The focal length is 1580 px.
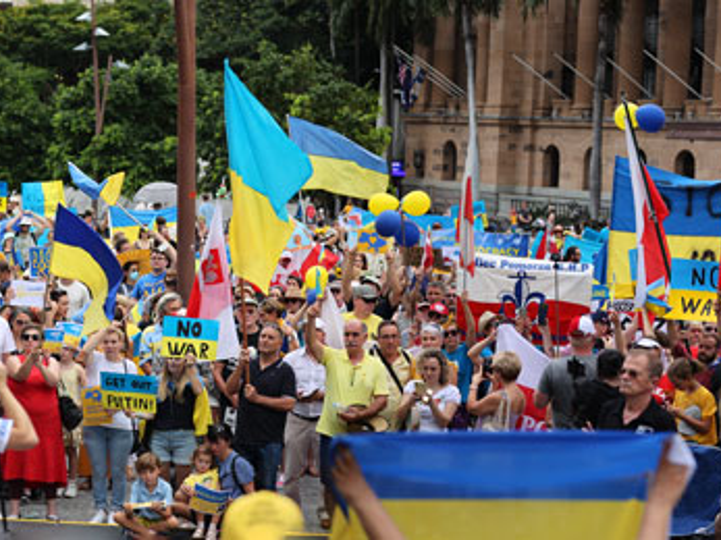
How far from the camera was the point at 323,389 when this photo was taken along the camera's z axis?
35.4ft

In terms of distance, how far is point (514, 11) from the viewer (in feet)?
174

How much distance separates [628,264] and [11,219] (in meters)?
13.8

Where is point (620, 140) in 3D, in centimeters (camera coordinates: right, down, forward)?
(816, -408, 4928)

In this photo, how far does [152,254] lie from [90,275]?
13.9 feet

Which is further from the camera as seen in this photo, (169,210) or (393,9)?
(393,9)

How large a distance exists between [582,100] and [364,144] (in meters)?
11.4

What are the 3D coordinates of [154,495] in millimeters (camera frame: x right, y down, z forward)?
(-1328, 1456, 10207)

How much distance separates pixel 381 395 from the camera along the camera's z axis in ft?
33.6

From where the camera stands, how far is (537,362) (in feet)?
36.0

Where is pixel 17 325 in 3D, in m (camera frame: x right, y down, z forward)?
(-2.56, 0.41, 11.86)

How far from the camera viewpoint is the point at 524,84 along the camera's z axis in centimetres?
5447

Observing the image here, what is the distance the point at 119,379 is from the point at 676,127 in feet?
100.0

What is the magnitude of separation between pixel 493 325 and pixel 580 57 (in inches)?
1547

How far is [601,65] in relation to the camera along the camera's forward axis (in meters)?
45.8

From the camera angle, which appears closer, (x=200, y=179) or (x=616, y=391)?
(x=616, y=391)

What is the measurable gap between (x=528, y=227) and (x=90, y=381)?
83.2 ft

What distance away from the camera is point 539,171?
54.2 m

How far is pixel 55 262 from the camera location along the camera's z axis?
12838 millimetres

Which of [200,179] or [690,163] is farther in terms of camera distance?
[690,163]

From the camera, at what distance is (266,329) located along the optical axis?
10487 millimetres

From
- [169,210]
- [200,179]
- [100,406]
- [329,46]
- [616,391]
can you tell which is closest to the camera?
[616,391]

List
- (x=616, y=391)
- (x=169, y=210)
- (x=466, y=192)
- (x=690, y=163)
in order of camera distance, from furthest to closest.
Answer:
1. (x=690, y=163)
2. (x=169, y=210)
3. (x=466, y=192)
4. (x=616, y=391)
